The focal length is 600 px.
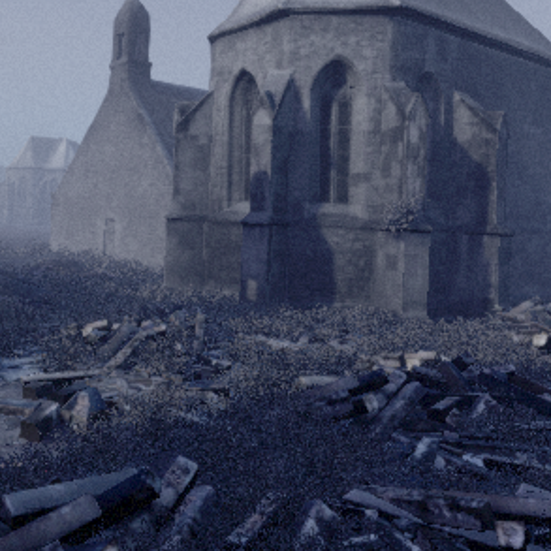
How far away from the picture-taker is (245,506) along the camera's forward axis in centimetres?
481

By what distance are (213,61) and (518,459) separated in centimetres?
1331

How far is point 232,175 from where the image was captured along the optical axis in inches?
649

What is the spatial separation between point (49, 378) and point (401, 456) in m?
4.37

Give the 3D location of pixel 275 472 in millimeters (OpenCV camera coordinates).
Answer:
(-50, 1662, 5530)

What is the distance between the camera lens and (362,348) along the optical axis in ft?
35.1

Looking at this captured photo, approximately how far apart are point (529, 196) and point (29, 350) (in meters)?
15.8

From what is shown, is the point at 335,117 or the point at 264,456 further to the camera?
the point at 335,117

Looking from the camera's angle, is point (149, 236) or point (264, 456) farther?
point (149, 236)

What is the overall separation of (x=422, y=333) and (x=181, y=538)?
9675 millimetres

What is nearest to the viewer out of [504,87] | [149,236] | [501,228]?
[501,228]

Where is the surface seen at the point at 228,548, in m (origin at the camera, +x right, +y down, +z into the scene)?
(-0.34, 1.74, 4.18)

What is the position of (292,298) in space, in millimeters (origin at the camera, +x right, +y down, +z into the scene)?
(316, 473, 15316)

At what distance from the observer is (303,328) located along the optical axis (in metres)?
13.1

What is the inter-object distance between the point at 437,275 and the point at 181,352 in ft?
30.0

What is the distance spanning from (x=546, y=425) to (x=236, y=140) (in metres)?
11.1

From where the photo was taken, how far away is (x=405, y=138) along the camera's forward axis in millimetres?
14030

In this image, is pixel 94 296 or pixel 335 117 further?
pixel 335 117

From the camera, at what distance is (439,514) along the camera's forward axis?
196 inches

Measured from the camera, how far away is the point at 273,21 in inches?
585

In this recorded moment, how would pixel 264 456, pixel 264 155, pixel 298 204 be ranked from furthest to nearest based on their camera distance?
pixel 298 204 → pixel 264 155 → pixel 264 456

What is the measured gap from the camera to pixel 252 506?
190 inches

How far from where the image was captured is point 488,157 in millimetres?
16161
